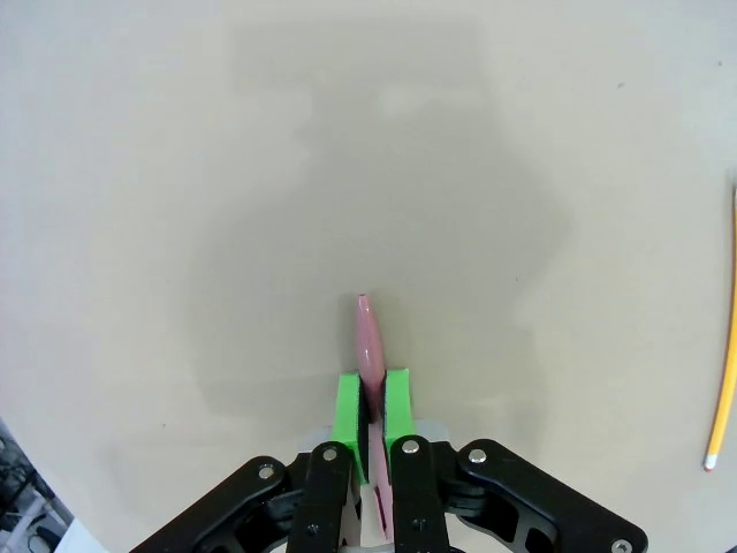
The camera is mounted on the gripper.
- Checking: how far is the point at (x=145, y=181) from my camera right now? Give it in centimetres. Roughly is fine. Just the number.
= 13
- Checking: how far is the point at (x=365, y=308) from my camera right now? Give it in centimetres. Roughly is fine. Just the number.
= 14
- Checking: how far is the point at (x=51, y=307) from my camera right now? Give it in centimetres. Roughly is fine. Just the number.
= 15
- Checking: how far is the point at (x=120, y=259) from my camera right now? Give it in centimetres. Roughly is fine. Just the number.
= 15
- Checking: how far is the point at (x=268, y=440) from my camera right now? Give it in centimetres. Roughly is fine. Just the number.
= 18
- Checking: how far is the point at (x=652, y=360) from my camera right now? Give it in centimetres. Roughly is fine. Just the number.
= 16
